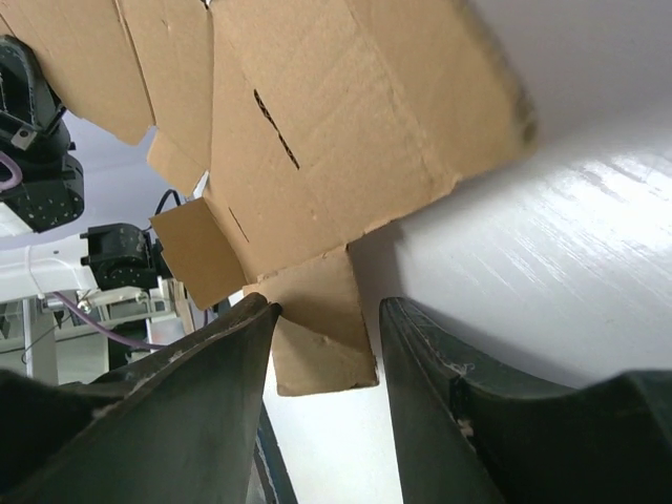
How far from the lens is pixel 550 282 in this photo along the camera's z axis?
9.3 cm

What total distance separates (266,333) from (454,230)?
0.220ft

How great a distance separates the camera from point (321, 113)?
0.13 meters

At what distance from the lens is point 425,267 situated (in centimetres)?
13.4

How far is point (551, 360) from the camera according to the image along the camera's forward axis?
0.10m

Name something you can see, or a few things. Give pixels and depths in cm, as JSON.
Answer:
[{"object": "brown cardboard paper box", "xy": [347, 137], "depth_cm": 12.1}]

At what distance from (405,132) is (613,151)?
0.144ft

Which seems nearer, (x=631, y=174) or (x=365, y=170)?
(x=631, y=174)

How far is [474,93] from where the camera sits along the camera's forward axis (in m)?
0.09

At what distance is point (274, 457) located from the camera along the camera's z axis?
383 mm

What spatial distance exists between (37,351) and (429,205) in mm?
1403

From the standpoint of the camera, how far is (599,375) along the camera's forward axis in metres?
0.09

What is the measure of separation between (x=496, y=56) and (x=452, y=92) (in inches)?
0.46

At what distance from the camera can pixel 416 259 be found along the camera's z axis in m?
0.14

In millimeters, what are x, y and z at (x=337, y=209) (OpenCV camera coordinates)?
(1, -14, 144)

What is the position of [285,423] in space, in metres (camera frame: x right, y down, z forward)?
(-0.039, 0.142, 0.334)

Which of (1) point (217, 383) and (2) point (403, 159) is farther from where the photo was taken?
(2) point (403, 159)

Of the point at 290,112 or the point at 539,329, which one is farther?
the point at 290,112
